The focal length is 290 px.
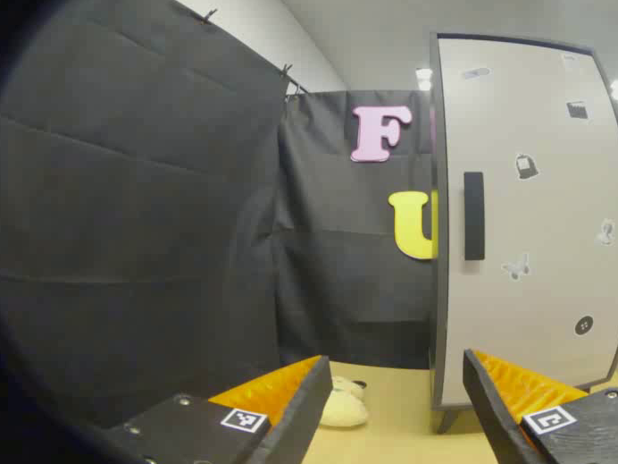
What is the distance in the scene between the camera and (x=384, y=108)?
1331mm

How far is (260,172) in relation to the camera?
3.994 ft

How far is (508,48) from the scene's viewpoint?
0.37 m

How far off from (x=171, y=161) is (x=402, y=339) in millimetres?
1083

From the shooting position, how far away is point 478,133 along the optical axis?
397 millimetres

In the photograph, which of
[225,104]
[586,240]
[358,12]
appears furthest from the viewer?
[358,12]

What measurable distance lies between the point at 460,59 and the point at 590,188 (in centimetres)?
39.2

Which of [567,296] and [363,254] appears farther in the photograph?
[363,254]

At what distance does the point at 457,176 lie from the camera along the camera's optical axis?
1.348 feet

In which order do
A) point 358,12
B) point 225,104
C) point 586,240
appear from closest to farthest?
point 586,240
point 225,104
point 358,12

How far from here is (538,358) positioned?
0.34m

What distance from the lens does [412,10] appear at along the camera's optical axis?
1.74 metres

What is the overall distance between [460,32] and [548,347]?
30.42 inches

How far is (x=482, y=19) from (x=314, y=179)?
2.42m

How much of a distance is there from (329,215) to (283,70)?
38.32 inches

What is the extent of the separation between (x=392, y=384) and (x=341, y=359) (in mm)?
353

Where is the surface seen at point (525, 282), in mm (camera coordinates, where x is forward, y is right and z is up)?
(364, 345, -106)

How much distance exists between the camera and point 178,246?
0.86 metres

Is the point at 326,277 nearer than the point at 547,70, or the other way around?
the point at 547,70

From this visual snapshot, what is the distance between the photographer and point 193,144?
919 millimetres

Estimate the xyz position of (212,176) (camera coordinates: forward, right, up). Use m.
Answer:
(0.995, -0.366, 0.215)

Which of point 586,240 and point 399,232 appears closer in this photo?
point 586,240

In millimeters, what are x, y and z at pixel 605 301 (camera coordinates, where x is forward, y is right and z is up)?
(294, 517, -174)
